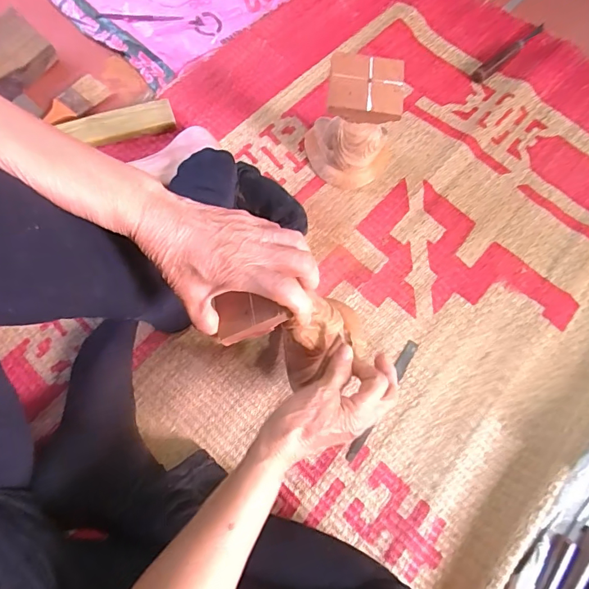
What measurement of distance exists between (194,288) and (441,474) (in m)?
0.356

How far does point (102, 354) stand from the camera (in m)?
0.490

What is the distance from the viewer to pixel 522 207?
1.992 ft

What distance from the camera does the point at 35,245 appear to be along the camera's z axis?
264mm

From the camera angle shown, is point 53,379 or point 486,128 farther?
point 486,128

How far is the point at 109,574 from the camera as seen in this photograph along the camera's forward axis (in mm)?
371

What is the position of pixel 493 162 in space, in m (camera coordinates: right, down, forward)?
(0.285, -0.190, 0.627)

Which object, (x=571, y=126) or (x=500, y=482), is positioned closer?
(x=500, y=482)

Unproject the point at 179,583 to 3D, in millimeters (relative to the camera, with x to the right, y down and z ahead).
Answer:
(-80, 202, 305)

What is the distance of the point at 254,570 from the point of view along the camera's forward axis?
36.2 centimetres

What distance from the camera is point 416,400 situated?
0.522 meters

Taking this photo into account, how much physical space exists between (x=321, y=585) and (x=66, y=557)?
0.216m

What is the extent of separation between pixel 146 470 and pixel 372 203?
42.7cm

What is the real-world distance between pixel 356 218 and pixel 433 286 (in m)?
0.136

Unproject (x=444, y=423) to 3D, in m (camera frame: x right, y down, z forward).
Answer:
(0.177, 0.152, 0.512)

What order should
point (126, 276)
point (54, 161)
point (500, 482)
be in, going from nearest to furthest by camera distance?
point (54, 161) → point (126, 276) → point (500, 482)

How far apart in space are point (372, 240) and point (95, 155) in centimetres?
36.9

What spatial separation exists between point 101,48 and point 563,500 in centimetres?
85.3

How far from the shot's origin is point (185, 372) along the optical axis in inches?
20.51

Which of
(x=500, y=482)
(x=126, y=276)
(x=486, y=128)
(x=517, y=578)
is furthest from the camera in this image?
(x=486, y=128)

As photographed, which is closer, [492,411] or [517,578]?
[517,578]

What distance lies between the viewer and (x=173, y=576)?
0.309 metres

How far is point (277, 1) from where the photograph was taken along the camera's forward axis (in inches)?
27.25
